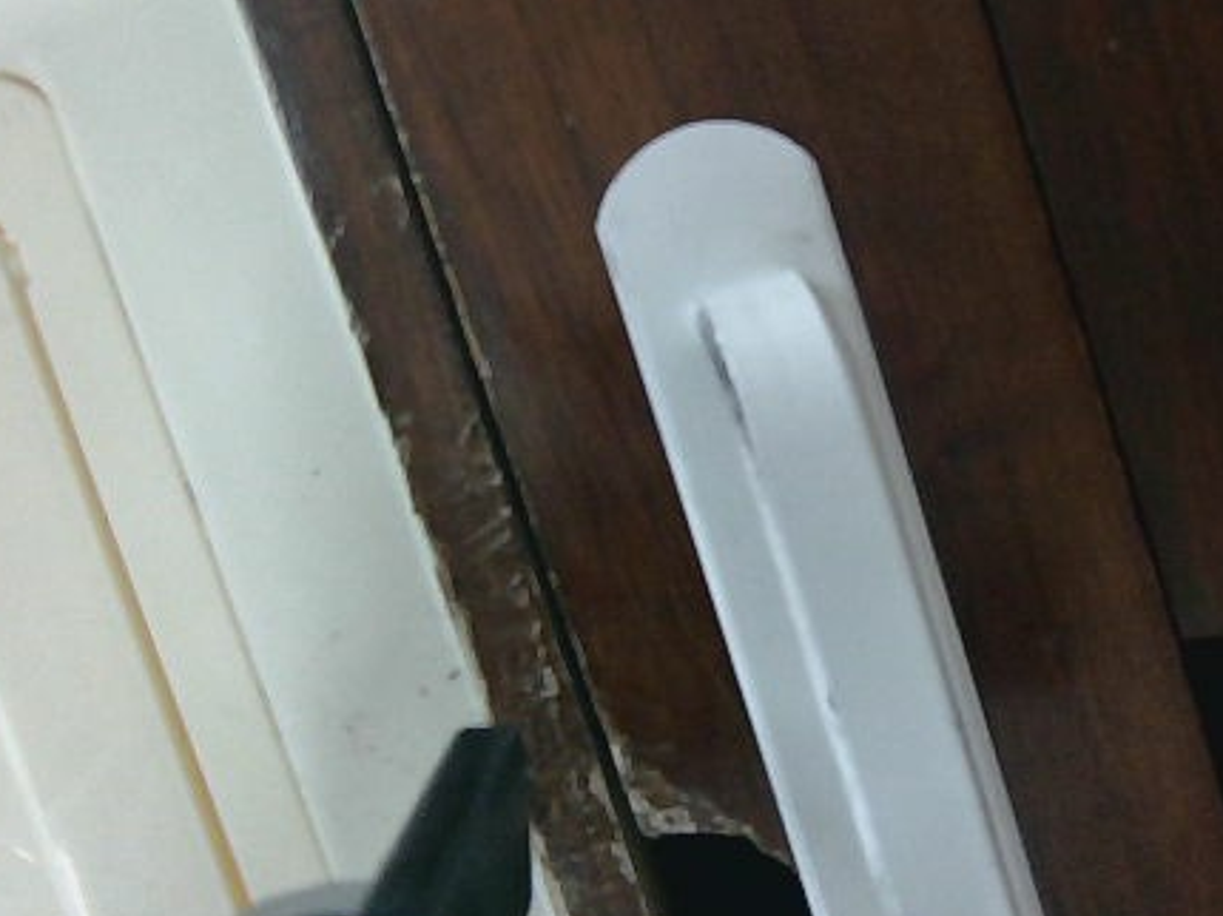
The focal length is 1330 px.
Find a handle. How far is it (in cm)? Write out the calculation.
Position in the image: (718, 234)
Endpoints: (732, 654), (943, 588)
Size in the image = sqrt((943 - 732)**2 + (654 - 588)**2) = 221 px
Actual size ~ 2.8 cm
Depth = focal length * actual size / size in the image = 1330 * 2.8 / 221 = 16.9 cm
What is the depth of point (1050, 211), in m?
0.186
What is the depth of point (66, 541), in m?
0.173
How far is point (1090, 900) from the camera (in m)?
0.188
